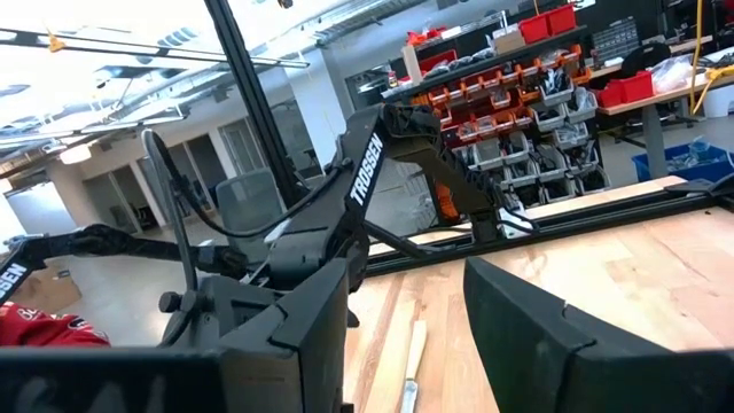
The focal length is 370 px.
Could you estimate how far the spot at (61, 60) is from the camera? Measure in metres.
3.70
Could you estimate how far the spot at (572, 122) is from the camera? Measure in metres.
2.01
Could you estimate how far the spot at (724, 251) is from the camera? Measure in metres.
0.49
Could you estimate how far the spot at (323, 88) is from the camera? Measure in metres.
5.35
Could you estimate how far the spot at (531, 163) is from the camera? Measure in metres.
2.16
